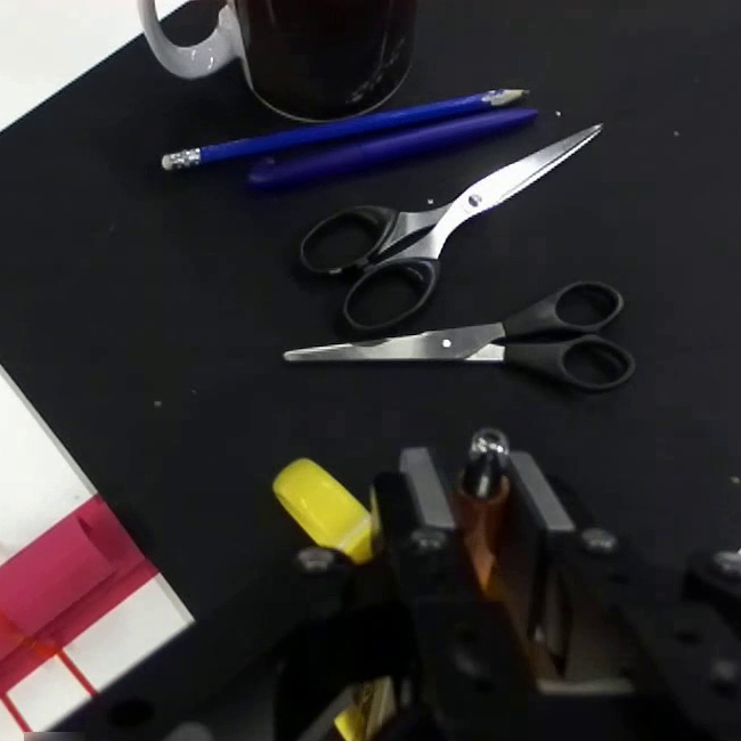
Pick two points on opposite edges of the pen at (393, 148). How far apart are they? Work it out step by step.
True size ~ 13.7 cm
Edge pixels: (248, 179), (532, 119)
Size in pixels = sqrt((532 - 248)**2 + (179 - 119)**2) = 290 px
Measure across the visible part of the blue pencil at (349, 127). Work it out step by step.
True size ~ 17.7 cm
Edge pixels: (162, 164), (527, 94)
Size in pixels = sqrt((527 - 162)**2 + (164 - 94)**2) = 372 px
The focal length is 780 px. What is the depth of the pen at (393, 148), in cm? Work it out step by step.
Distance = focal length * true size / size in pixels = 780 * 13.7 / 290 = 36.8 cm
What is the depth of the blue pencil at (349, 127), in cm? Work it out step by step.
Distance = focal length * true size / size in pixels = 780 * 17.7 / 372 = 37.1 cm
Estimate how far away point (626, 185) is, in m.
0.358
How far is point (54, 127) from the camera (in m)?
0.388
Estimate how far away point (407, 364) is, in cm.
33.7
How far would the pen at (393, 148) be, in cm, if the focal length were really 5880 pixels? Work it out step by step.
Distance = focal length * true size / size in pixels = 5880 * 13.7 / 290 = 277.8 cm
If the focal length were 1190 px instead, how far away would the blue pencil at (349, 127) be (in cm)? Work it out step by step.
Distance = focal length * true size / size in pixels = 1190 * 17.7 / 372 = 56.6 cm
